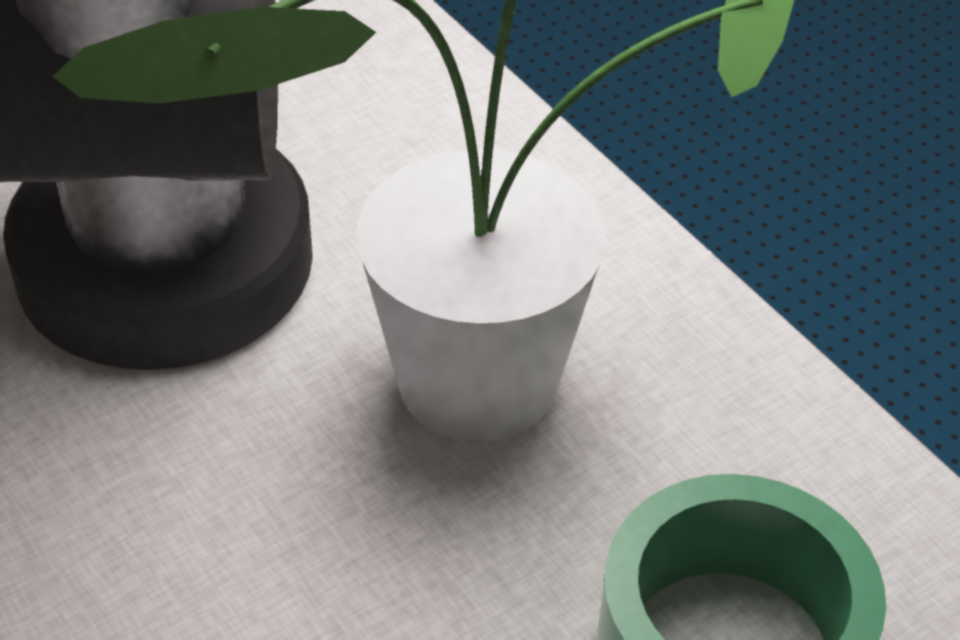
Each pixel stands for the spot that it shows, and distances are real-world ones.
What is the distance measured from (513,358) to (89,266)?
19.6 centimetres

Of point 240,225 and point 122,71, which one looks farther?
point 240,225

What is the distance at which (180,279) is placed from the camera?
0.727 m

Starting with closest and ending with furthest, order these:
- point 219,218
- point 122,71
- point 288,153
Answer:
point 122,71
point 219,218
point 288,153

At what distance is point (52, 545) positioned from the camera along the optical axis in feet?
2.215

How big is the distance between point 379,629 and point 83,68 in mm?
267

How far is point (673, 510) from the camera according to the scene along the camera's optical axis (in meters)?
0.632

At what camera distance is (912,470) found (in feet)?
2.320

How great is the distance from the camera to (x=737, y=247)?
6.027ft

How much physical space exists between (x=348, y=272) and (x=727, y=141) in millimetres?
1236

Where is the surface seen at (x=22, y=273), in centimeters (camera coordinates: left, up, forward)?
(19.5, 2.0, 73.1)

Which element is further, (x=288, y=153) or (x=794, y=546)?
(x=288, y=153)

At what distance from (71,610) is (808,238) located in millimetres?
1313

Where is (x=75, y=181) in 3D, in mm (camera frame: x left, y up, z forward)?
(165, 57, 701)

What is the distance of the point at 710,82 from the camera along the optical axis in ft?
6.650

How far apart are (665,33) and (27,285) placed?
0.956ft

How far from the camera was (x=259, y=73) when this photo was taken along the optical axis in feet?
1.509

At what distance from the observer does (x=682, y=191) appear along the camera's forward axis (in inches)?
74.65

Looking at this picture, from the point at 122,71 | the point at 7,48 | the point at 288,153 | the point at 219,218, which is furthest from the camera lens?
the point at 288,153

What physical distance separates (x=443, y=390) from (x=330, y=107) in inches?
9.01

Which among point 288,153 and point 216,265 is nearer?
point 216,265

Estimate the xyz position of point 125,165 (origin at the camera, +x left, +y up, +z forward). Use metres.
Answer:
(0.140, 0.061, 0.675)

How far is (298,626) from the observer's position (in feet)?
2.137
